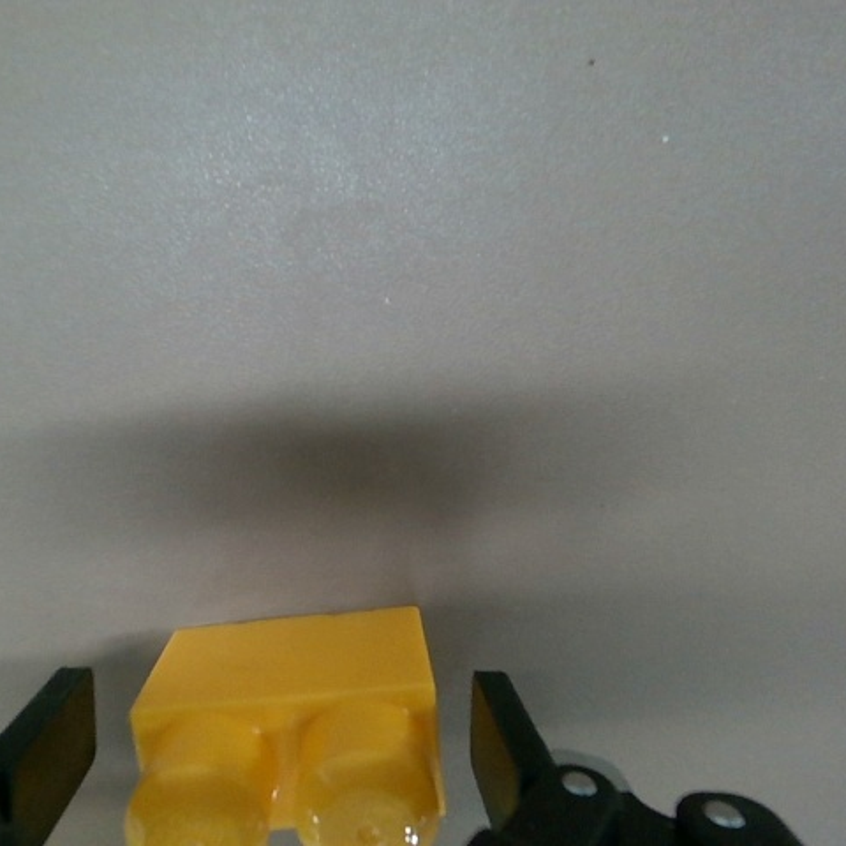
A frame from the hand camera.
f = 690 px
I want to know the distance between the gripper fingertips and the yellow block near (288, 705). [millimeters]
approximately 31 mm
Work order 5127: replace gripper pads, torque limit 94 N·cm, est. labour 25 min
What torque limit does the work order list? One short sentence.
The listed torque limit is 94 N·cm.
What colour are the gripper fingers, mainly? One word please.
Black
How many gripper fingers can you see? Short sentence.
Two gripper fingers are visible.
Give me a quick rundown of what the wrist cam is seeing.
A yellow plastic toy brick sits between two dark gripper fingers at the bottom of the frame. The rest is a plain grey surface with soft shadows and a few tiny specks.
